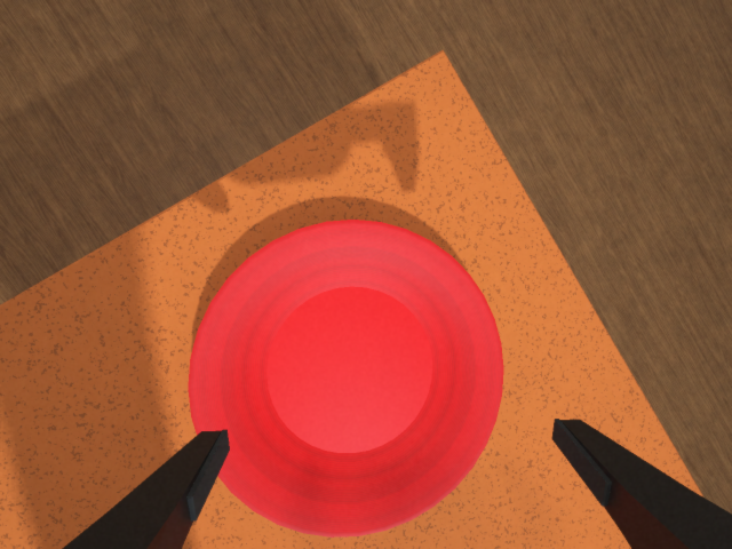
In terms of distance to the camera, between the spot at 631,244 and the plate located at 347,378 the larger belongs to the spot at 631,244.
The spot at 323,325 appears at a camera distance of 249 millimeters.
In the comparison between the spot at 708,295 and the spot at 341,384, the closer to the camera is the spot at 341,384.
